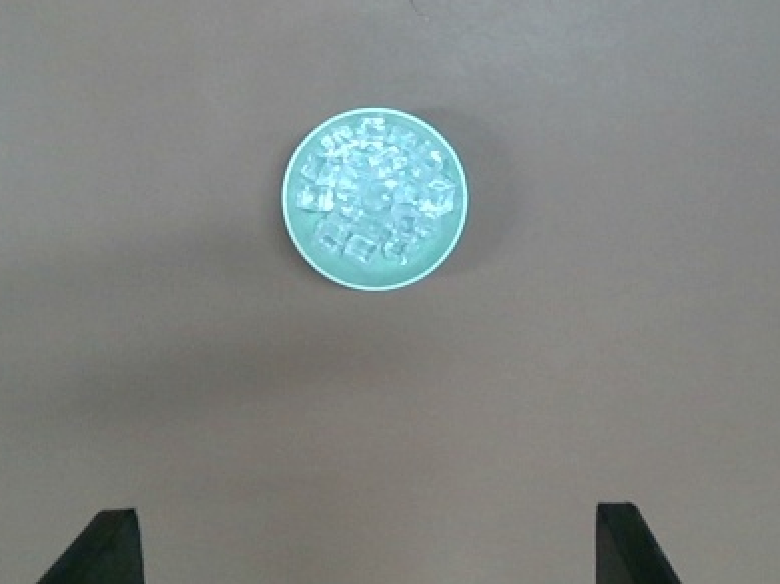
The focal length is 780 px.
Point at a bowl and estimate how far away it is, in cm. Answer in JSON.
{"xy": [302, 236], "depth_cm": 57.7}
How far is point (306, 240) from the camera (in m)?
0.58
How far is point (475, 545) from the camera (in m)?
0.67
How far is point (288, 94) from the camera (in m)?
0.60
